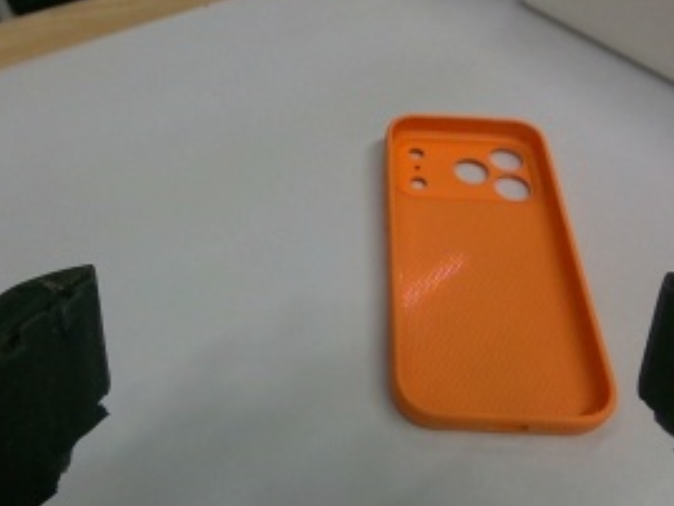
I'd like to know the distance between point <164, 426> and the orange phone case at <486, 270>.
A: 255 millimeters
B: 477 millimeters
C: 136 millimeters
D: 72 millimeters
C
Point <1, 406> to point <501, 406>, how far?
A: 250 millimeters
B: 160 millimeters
B
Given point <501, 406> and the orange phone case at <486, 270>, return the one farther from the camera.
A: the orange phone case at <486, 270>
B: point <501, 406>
A
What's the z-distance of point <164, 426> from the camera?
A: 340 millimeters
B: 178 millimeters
B
